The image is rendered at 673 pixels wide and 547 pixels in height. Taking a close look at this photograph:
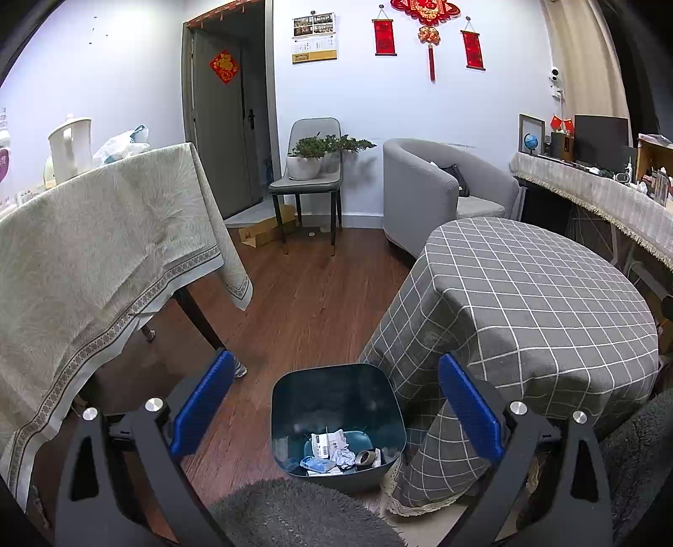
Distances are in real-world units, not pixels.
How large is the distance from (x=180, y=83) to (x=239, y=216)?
4.838ft

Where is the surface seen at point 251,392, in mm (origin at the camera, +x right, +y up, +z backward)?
(-268, -367, -747)

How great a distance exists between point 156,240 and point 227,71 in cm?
250.9

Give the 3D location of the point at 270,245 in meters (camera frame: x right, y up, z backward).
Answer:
(-0.438, 0.227, -1.718)

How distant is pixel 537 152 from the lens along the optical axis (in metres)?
1.267

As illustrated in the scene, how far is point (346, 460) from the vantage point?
0.515 metres

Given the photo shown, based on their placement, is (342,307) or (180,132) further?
(180,132)

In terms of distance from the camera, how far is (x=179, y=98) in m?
1.488

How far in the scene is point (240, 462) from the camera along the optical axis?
53.7 centimetres

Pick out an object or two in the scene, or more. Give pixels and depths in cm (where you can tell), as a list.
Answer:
- white kettle [71, 147]
- grey armchair [421, 194]: 107.0 cm
- cluttered sideboard [610, 189]
- grey checked cloth [525, 303]: 25.2 cm
- potted plant [313, 155]: 131.3 cm
- grey shaggy rug [294, 513]

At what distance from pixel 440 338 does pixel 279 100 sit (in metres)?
1.882

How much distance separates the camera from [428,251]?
0.375m

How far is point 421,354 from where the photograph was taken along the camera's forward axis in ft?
1.157

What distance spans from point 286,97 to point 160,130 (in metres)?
1.019

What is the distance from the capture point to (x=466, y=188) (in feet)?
4.454

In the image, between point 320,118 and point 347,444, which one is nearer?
point 347,444

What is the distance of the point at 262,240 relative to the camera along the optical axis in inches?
67.42

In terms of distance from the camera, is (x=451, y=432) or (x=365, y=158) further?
(x=365, y=158)
